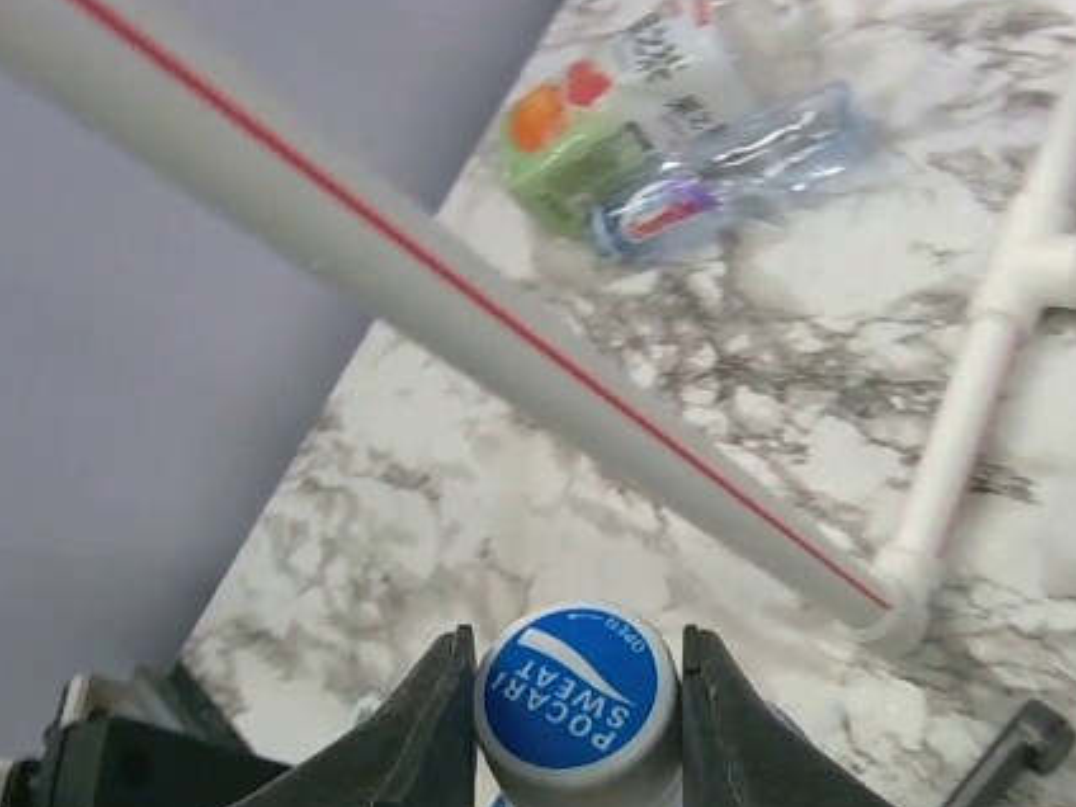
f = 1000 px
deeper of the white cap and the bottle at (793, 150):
the bottle
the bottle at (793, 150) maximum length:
7.0 inches
